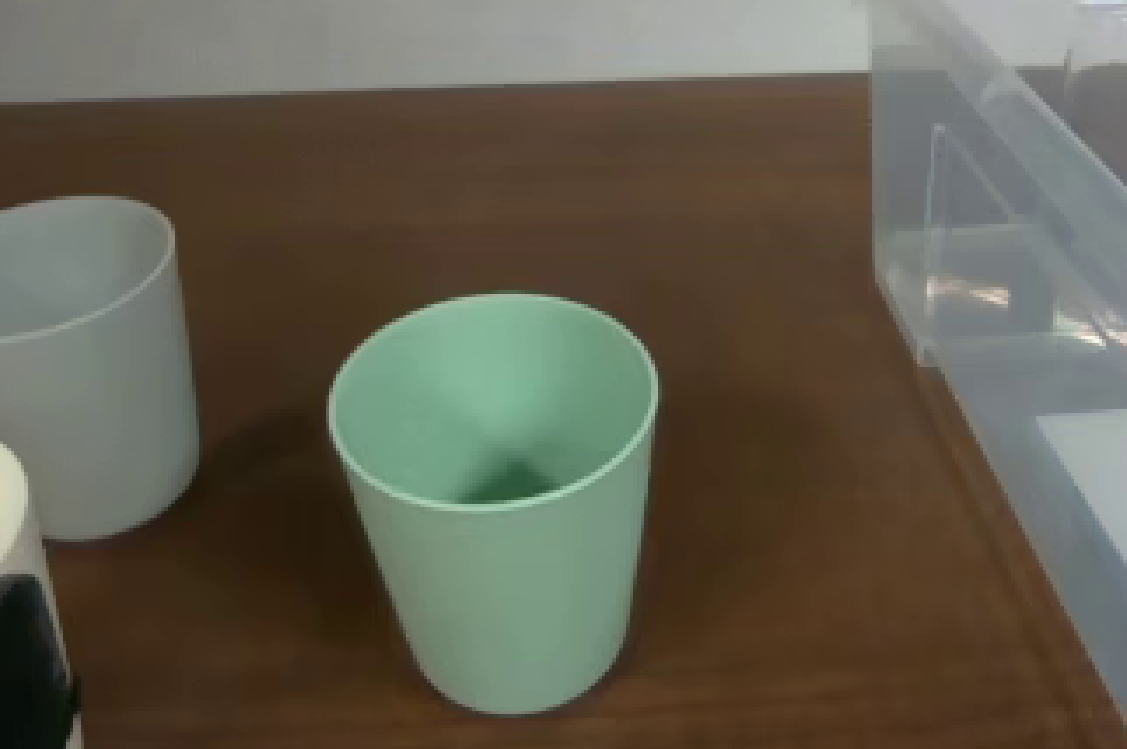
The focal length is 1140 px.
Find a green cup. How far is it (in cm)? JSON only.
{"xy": [495, 390], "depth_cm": 30.5}
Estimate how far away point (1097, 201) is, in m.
0.23
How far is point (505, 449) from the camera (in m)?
0.31
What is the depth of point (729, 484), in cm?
35.4
